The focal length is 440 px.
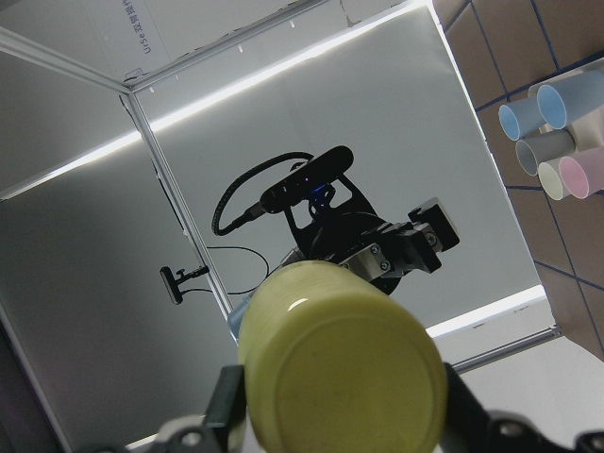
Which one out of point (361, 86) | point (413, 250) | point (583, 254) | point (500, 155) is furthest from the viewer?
point (361, 86)

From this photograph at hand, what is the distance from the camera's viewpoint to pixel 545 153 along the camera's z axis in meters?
0.851

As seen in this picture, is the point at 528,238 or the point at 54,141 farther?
the point at 54,141

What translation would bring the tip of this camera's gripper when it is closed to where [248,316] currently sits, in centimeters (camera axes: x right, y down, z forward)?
(-3.4, -2.2, 1.3)

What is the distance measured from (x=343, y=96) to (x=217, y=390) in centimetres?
253.4

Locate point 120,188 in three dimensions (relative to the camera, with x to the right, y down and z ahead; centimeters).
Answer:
(-109.5, -22.9, 261.9)

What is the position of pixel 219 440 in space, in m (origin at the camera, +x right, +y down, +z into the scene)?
(-0.022, 0.055, 0.113)

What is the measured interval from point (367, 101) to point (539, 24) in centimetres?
175.2

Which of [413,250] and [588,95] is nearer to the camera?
[413,250]

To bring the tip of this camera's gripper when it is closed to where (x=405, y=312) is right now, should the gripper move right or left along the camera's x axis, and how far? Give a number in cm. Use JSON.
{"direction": "right", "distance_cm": 1.8}

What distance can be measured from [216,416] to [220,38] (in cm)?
145.6

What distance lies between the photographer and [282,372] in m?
0.123

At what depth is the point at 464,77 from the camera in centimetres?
125.4

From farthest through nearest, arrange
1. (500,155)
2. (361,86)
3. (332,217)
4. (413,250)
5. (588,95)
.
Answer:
1. (361,86)
2. (500,155)
3. (588,95)
4. (332,217)
5. (413,250)

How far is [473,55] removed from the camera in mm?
1135

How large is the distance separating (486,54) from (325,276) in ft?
3.601

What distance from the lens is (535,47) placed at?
2.774 ft

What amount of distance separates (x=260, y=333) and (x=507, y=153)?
1.209 metres

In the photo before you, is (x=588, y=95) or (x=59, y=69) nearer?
(x=588, y=95)

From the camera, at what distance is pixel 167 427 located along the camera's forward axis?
0.111m

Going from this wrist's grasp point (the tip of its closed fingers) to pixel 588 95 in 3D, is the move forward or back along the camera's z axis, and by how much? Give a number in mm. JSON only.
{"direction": "forward", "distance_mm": 522}

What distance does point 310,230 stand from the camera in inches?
16.38

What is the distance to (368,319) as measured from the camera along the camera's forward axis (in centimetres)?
12.4

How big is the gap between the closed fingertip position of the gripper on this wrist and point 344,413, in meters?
0.035

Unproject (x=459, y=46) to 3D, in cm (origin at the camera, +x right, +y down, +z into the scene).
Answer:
(42.5, -49.3, 120.1)

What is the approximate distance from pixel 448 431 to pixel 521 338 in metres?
1.460

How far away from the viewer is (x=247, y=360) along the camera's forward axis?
0.459 ft
